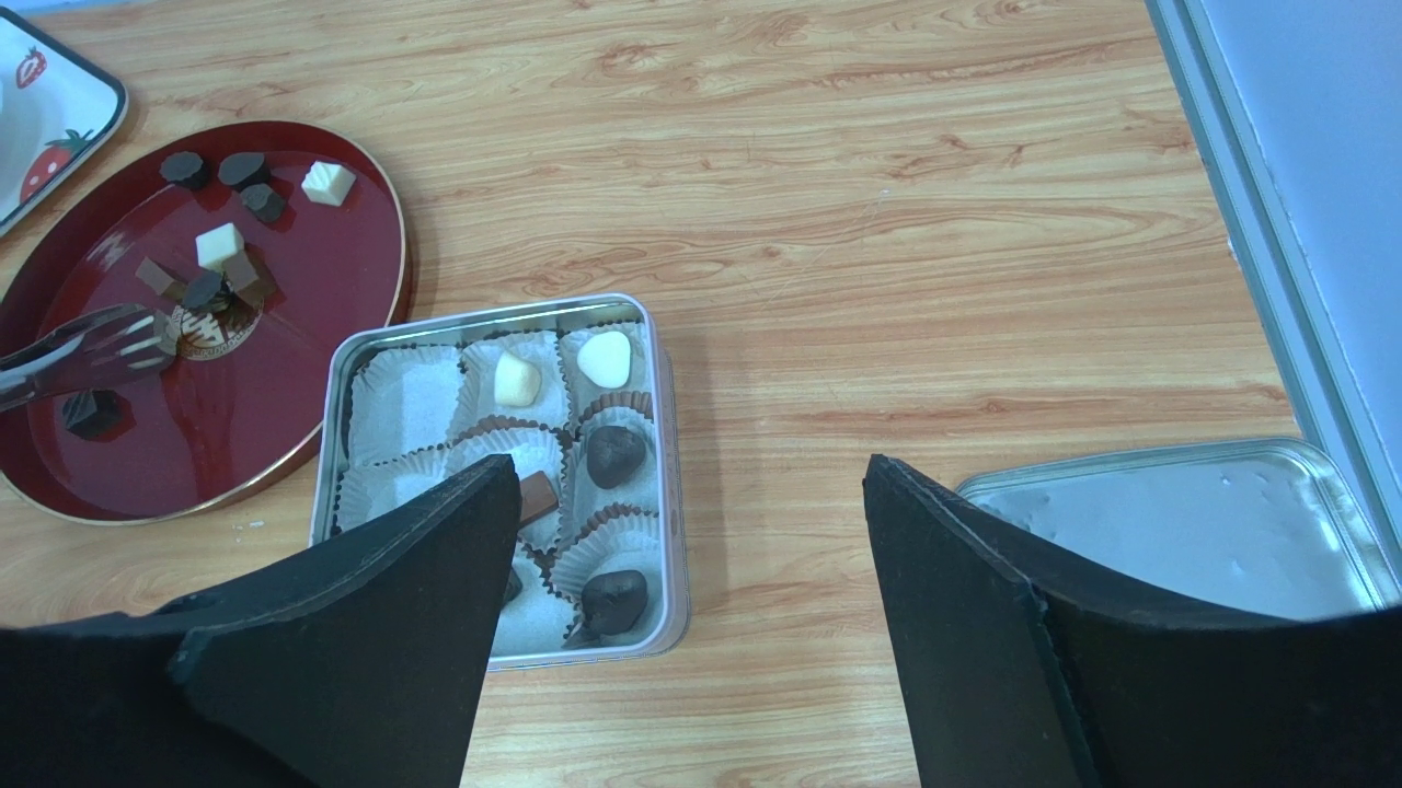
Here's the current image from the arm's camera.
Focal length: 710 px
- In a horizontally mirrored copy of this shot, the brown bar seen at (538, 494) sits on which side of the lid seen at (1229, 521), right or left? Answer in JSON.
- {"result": "right"}
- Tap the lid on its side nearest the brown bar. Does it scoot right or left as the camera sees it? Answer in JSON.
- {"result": "right"}
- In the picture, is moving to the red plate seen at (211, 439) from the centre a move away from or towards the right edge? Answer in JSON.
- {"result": "away from"}
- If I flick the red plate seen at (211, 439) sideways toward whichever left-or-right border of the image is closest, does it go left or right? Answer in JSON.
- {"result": "left"}
